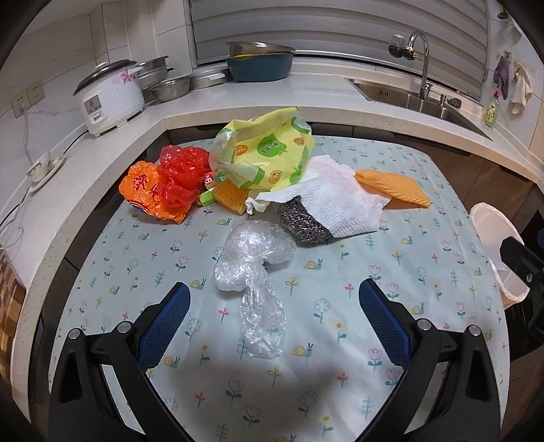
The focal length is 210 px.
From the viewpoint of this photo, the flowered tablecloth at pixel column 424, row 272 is twenty-one centimetres away.
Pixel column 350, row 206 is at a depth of twenty-four centimetres.
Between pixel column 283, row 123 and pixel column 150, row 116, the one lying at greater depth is pixel column 150, row 116.
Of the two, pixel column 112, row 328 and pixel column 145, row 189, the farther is pixel column 145, row 189.
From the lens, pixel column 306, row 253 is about twenty-four centimetres away.
